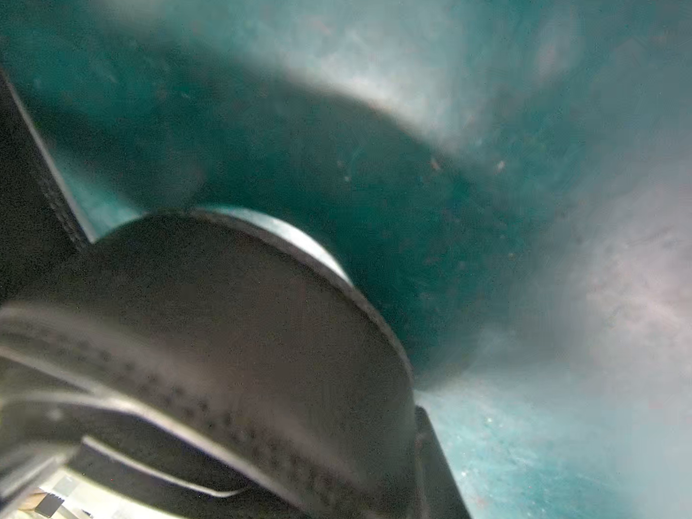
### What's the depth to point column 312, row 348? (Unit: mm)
Approximately 66 millimetres.

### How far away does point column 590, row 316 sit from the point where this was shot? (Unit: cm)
7 centimetres, roughly.

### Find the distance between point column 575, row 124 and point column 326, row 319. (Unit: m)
Roughly 0.06 metres.

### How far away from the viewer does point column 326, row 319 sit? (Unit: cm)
Roughly 7 centimetres.

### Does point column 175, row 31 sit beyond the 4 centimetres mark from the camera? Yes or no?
yes

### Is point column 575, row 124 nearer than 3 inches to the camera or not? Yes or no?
yes

